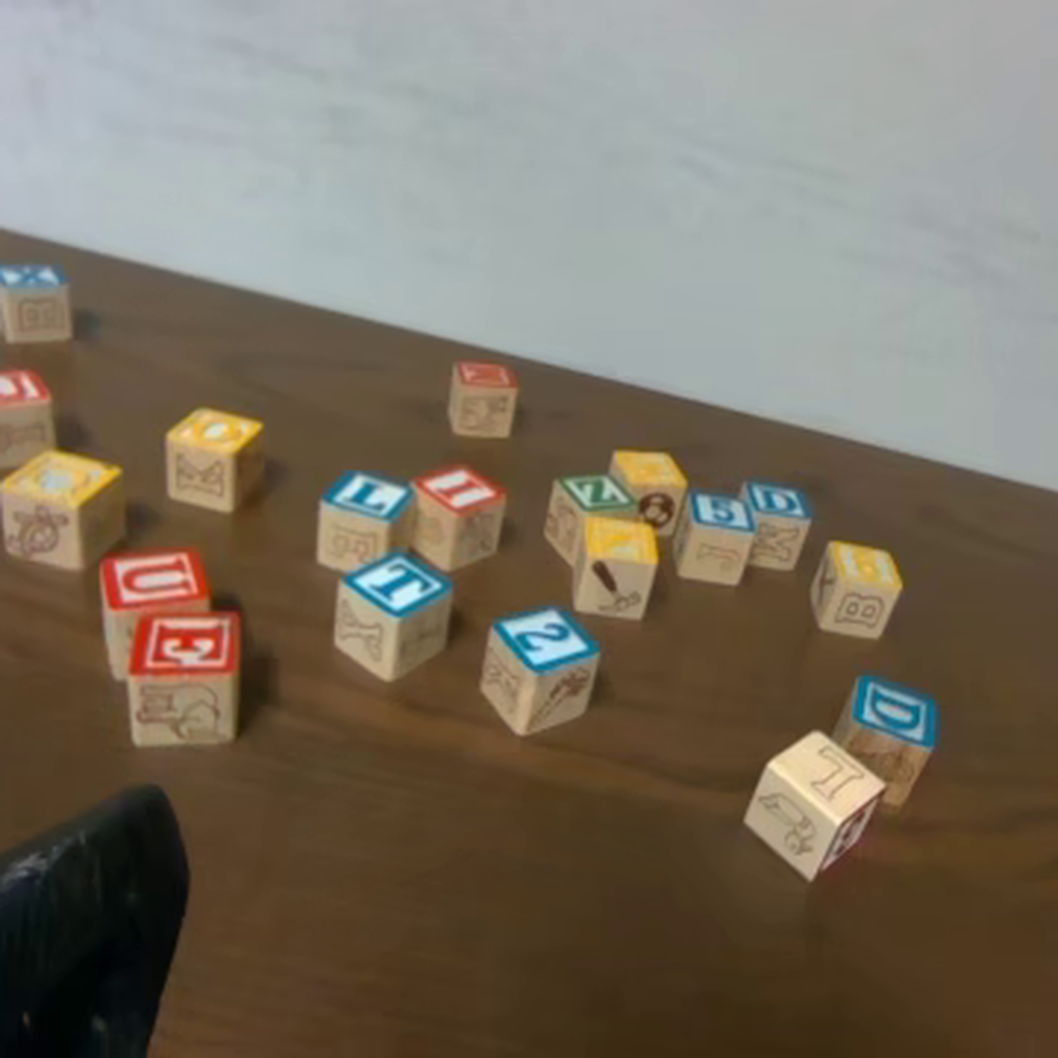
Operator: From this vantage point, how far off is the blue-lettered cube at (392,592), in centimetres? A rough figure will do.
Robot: around 34 cm
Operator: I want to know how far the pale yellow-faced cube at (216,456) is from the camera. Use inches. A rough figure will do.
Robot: around 15 in
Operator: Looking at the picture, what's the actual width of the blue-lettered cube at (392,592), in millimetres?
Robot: around 39 mm
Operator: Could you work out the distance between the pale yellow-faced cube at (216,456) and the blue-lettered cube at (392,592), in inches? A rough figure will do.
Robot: around 5 in
